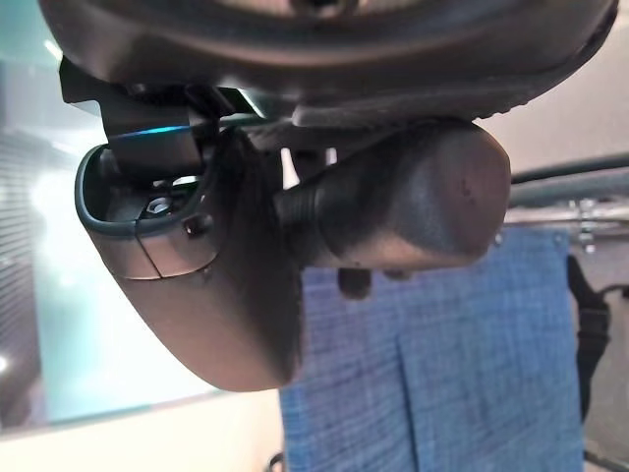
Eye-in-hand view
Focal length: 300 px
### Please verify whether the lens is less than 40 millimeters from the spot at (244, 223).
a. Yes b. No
b. No

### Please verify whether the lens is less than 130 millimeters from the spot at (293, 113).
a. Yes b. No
a. Yes

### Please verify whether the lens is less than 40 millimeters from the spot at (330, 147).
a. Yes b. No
b. No

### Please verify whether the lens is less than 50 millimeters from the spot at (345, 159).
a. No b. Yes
a. No

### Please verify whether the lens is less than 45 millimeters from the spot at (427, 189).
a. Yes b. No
b. No

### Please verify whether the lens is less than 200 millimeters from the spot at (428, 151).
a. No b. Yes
b. Yes

